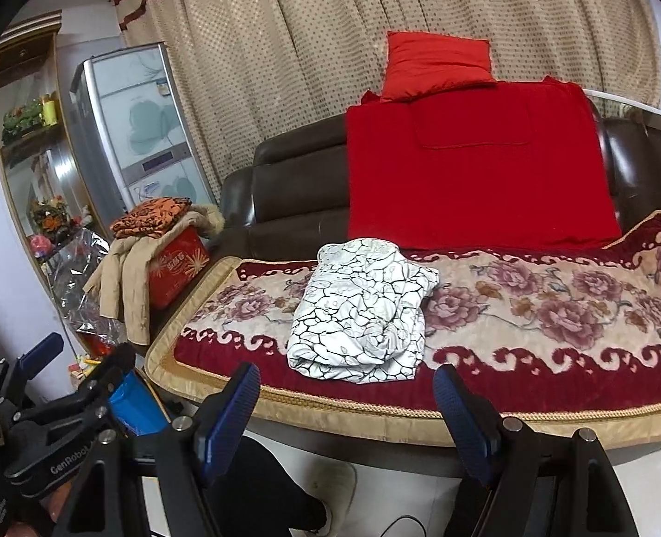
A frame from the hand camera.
The camera sees point <480, 309> at a depth of 51.5 centimetres.
From the viewpoint of this photo, point <175, 171> is 133.7 centimetres away.
The direct distance between point <237, 54> and point <175, 171> works out to 70.9 centimetres.
The distance from the camera to point <103, 340> comes out to 101.0 centimetres.
